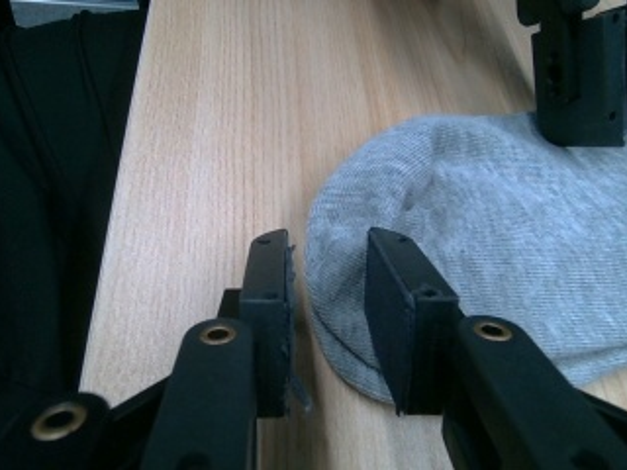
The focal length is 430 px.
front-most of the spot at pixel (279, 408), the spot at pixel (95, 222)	the spot at pixel (279, 408)
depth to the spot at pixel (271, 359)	7.1 centimetres
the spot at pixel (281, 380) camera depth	7.1 centimetres
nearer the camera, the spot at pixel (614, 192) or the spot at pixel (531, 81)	the spot at pixel (614, 192)
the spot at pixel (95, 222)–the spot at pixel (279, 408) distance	15.6 centimetres
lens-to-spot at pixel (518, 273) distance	10.5 centimetres
